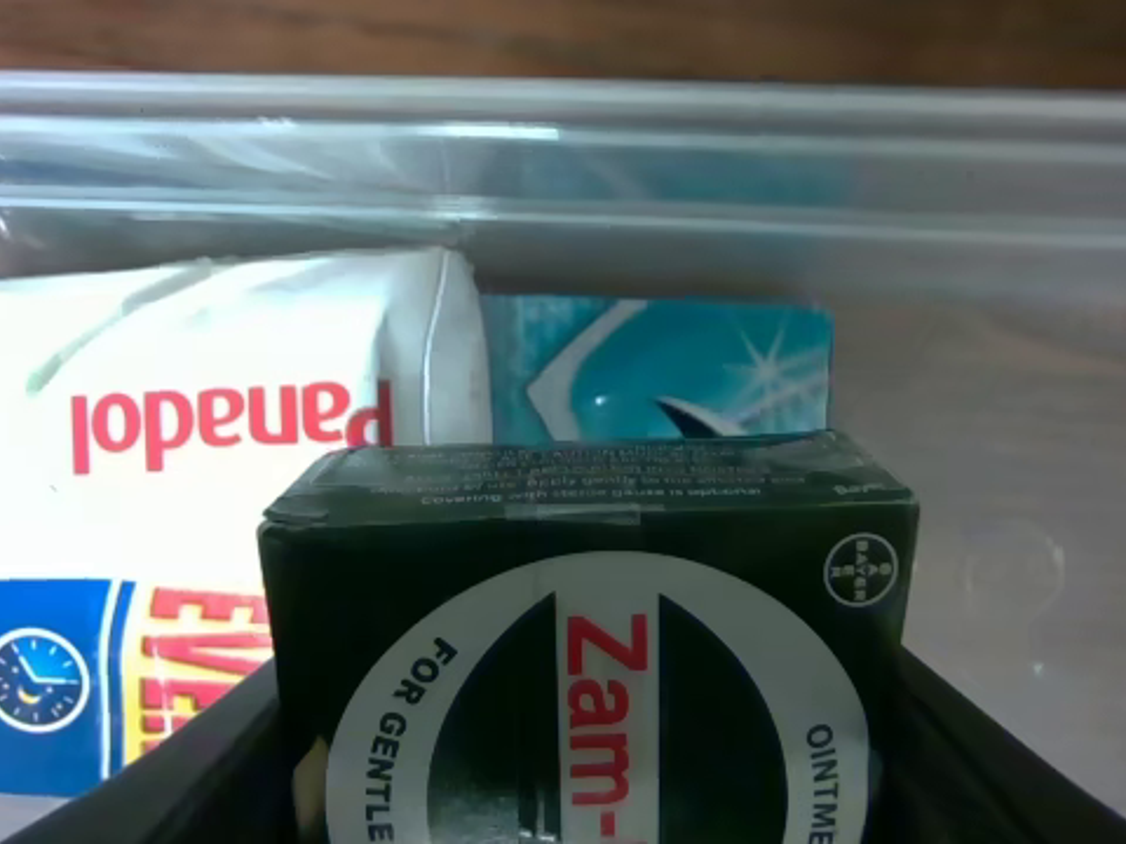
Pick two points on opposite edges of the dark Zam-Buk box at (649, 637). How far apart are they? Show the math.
Real size ≈ 6.0 cm
Opposite edges: (275, 637), (899, 637)
Size in the image = 899 − 275 = 624 px
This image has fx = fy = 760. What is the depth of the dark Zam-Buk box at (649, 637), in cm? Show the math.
Distance from the camera = focal length × real size ÷ size in the image = 760 × 6.0 ÷ 624 = 7.3 cm
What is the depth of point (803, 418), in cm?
14.2
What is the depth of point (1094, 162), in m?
0.15
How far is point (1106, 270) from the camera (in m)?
0.15
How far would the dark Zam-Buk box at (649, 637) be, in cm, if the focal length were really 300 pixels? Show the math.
Distance from the camera = focal length × real size ÷ size in the image = 300 × 6.0 ÷ 624 = 2.9 cm
